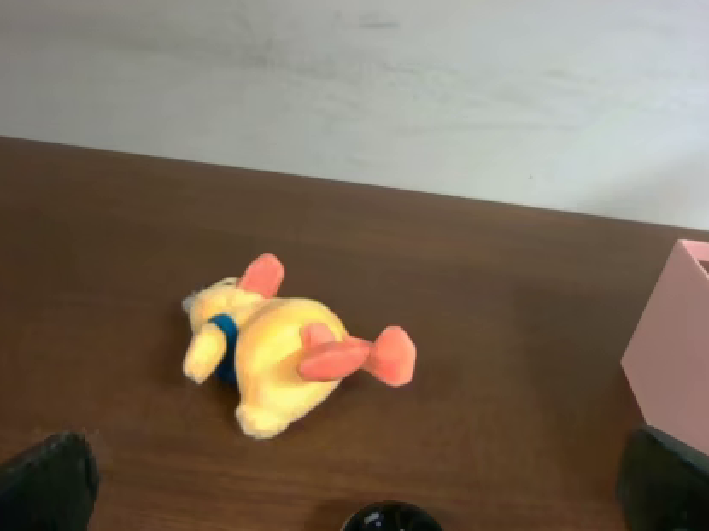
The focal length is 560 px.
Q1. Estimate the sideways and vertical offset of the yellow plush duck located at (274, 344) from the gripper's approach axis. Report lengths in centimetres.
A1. The gripper should go 4.6 centimetres to the left and 9.9 centimetres down.

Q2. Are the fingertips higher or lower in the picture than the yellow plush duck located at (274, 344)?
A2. The fingertips are lower in the picture.

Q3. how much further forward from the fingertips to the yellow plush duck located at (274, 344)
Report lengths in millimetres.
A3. 179 millimetres.

